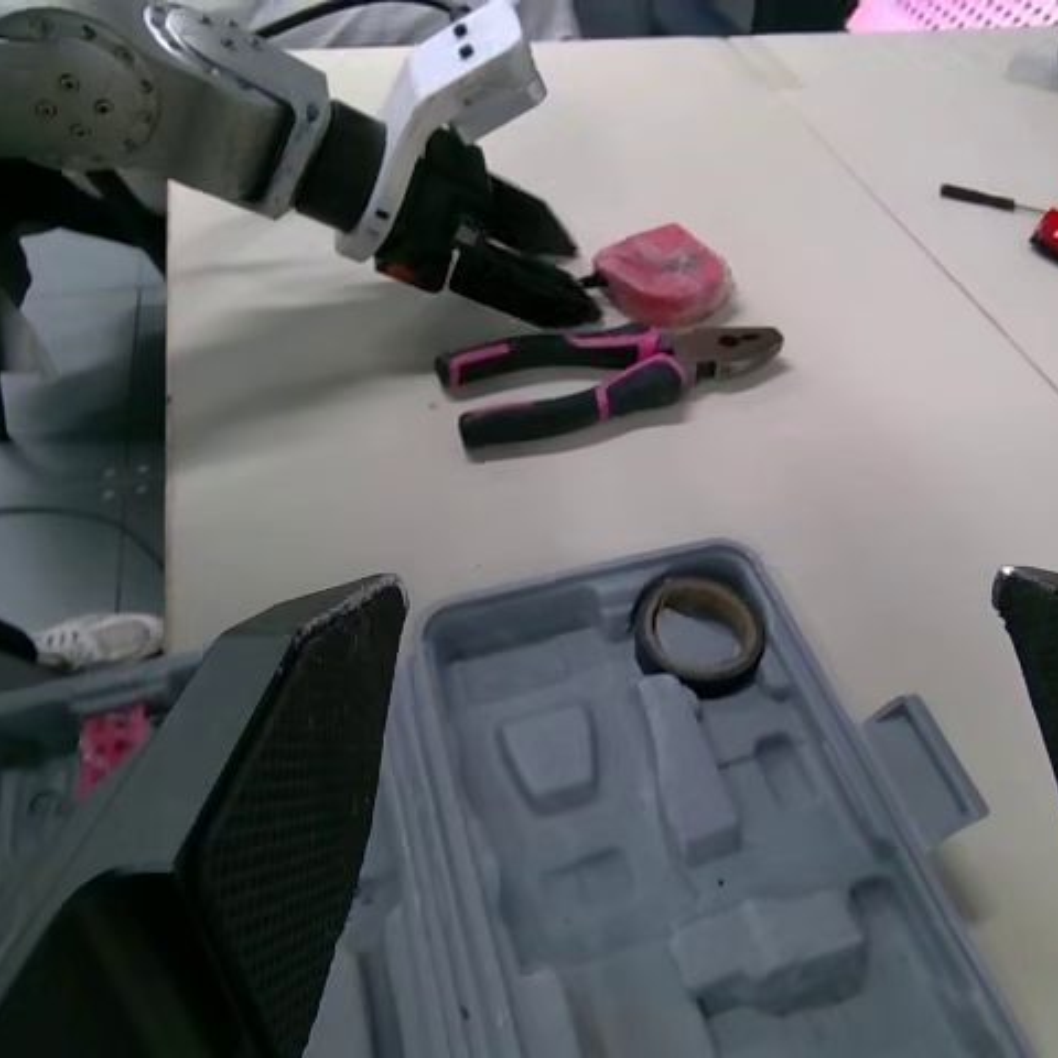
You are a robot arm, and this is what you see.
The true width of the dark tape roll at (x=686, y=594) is 1.8 inches.
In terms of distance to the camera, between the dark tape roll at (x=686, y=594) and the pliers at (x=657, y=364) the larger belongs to the pliers.
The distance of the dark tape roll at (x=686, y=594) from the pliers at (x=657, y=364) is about 4.7 inches.
